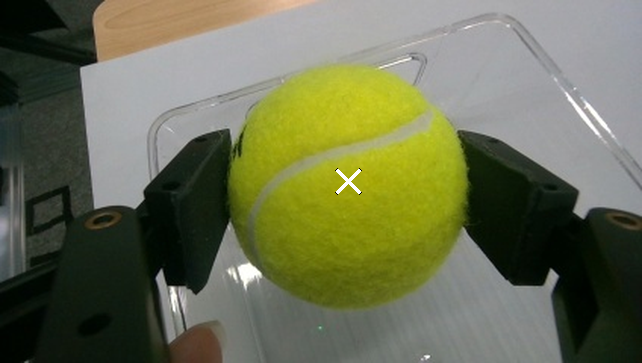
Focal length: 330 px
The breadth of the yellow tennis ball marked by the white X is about 3 inches.
